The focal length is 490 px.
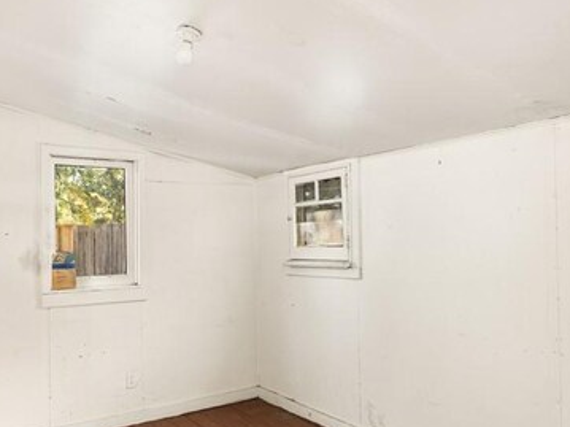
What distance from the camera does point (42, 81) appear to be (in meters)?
2.55

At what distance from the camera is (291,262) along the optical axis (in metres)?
3.69

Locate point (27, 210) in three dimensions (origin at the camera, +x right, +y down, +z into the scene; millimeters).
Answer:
(-1688, -21, 3043)

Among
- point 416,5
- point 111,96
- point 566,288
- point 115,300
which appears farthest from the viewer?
point 115,300

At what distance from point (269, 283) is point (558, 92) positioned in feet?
8.21

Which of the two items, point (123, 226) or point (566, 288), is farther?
point (123, 226)

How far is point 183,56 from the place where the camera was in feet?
6.09

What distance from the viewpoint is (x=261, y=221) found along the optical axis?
410 centimetres

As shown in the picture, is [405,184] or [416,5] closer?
[416,5]

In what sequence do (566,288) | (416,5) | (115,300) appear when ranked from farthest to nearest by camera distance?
(115,300), (566,288), (416,5)

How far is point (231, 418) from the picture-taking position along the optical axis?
356 centimetres

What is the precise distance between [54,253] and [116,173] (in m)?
0.74

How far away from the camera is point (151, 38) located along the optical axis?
6.33 feet

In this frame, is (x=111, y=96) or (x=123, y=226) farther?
(x=123, y=226)

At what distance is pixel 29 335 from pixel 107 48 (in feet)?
6.51

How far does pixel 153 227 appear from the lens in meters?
3.60

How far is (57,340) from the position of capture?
3106mm

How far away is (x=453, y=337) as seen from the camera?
2660mm

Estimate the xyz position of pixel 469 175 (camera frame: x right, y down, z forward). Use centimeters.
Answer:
(93, -19, 263)

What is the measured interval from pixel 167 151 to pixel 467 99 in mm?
2212

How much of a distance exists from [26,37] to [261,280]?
101 inches

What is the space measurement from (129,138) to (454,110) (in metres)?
2.19

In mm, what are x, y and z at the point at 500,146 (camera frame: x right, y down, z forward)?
(1035, -317, 2503)
